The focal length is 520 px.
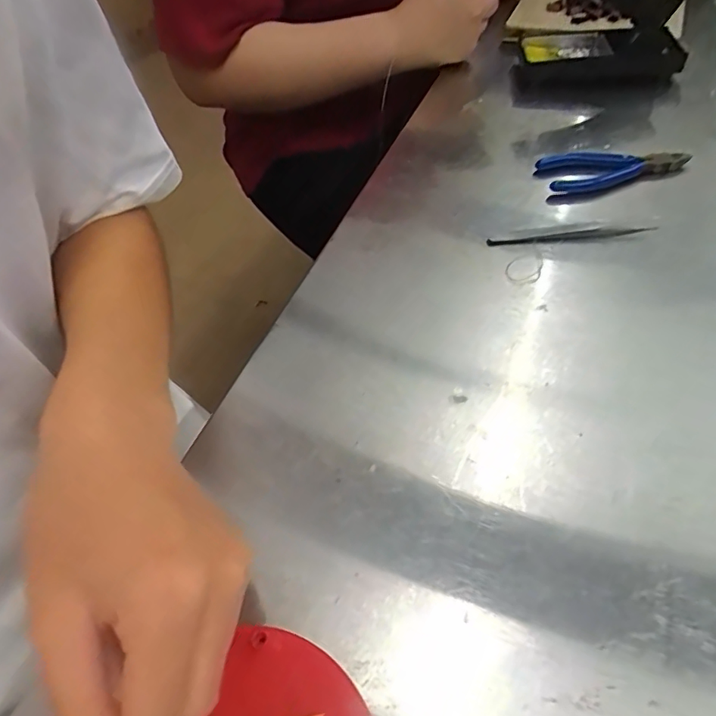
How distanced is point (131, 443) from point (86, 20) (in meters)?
0.21

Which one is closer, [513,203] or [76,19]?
[76,19]

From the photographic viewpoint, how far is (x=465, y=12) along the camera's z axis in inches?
22.66

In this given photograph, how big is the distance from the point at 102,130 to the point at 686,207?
1.445 ft

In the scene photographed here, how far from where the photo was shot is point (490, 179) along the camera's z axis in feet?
1.59

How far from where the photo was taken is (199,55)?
1.888ft

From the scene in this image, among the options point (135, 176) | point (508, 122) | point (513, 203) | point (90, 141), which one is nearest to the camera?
point (90, 141)

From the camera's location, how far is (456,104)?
1.920ft

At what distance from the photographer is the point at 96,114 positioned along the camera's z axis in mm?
284

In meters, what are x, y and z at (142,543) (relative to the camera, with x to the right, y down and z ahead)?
(-0.072, 0.062, 0.175)

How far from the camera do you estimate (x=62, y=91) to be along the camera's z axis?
0.855 feet

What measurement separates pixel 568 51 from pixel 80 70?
0.51 m

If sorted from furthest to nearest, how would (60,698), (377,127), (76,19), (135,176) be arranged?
(377,127)
(135,176)
(76,19)
(60,698)

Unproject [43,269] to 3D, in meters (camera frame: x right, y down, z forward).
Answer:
(-0.174, -0.049, 0.289)

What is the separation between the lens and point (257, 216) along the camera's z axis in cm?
127.0

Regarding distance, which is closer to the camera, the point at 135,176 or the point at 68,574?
the point at 68,574

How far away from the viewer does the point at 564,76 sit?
1.824ft

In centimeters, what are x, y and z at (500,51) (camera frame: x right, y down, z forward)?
(16.9, -36.3, 62.0)

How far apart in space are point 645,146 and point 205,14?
1.625ft

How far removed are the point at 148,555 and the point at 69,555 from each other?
0.109 feet

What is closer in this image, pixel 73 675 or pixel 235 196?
pixel 73 675

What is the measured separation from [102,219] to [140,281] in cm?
4.7

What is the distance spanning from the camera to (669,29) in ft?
1.85
